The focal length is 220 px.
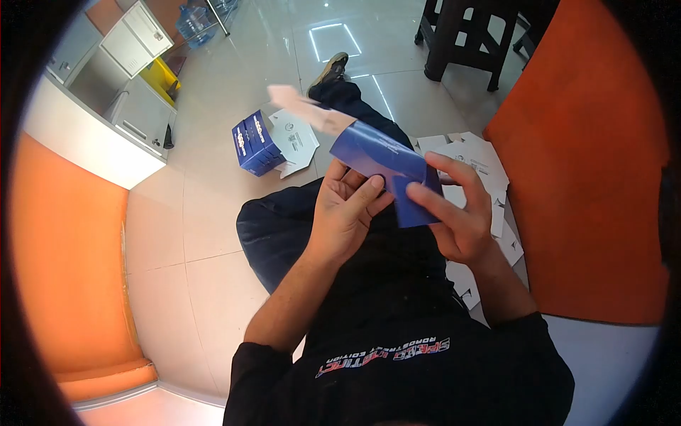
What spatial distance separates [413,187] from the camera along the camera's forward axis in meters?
0.189

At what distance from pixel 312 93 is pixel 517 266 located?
928mm

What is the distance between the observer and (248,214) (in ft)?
1.789

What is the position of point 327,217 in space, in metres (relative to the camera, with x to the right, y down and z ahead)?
(-0.018, 0.003, 0.236)

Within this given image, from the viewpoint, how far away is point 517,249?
1.818 ft

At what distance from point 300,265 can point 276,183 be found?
506 mm

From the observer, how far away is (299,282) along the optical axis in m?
0.256

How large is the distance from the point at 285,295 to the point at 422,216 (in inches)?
7.68

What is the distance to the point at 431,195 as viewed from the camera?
0.186 metres

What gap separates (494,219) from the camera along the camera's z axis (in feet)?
1.813

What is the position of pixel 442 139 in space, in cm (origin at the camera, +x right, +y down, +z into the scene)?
(34.4, -26.5, 67.7)

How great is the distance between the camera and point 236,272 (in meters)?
0.678

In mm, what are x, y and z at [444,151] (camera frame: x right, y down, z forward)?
(343, -218, 669)

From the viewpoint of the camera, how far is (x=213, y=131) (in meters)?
0.845

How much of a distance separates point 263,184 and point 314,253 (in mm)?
541

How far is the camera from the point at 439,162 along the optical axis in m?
0.184

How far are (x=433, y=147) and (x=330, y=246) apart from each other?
60.1 centimetres
